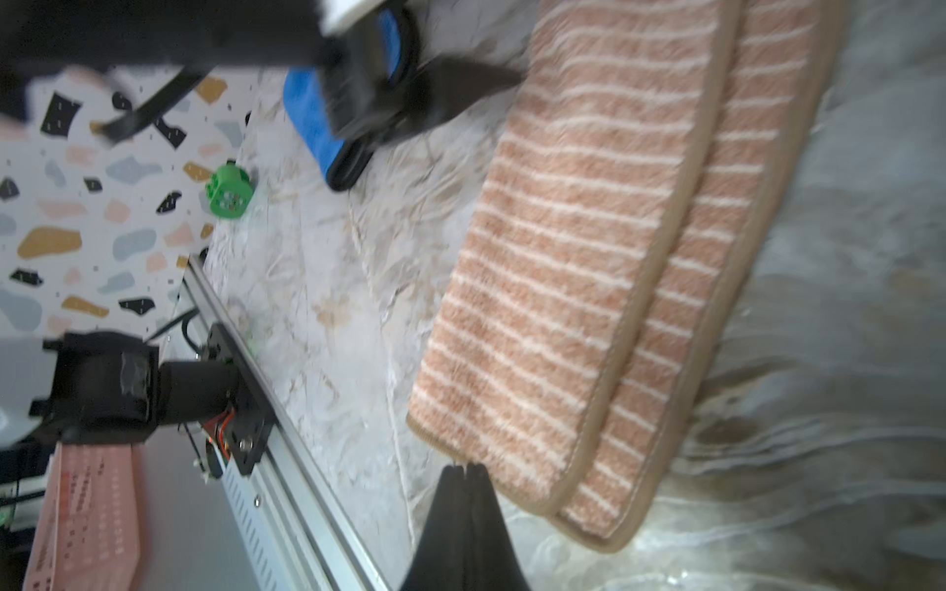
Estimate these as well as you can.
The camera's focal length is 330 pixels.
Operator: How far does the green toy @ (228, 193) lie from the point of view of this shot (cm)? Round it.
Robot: 43
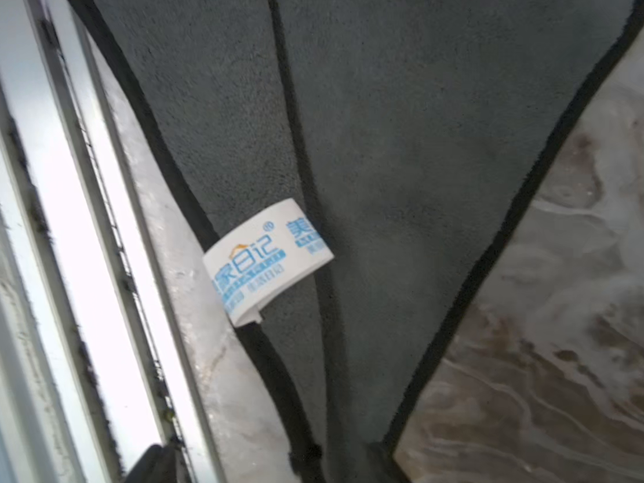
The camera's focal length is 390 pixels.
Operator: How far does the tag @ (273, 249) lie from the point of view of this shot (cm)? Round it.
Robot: 15
